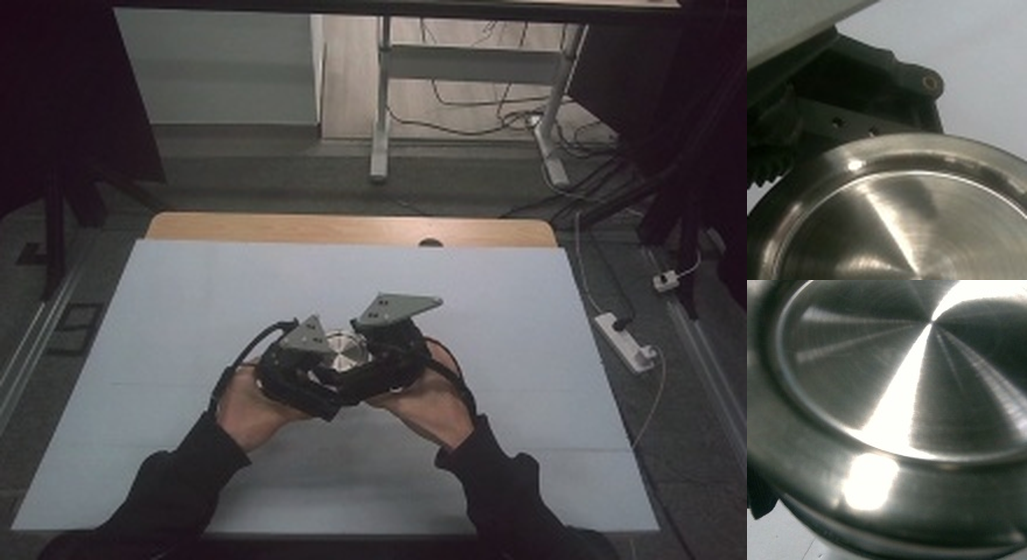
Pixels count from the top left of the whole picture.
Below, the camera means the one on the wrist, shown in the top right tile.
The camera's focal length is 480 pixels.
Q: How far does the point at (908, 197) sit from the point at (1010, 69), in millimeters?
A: Taking depth into account, the point at (1010, 69) and the point at (908, 197) are 300 mm apart.
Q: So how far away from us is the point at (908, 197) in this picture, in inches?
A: The z-distance from the camera to the point at (908, 197) is 3.4 in.
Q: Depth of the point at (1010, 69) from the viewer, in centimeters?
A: Measured from the camera, the point at (1010, 69) is 36.6 cm away.
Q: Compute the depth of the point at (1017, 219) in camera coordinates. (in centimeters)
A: In this image, the depth of the point at (1017, 219) is roughly 8.5 cm.
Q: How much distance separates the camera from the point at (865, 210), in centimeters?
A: The camera sees the point at (865, 210) at a depth of 8.4 cm.
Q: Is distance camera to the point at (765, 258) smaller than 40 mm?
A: No
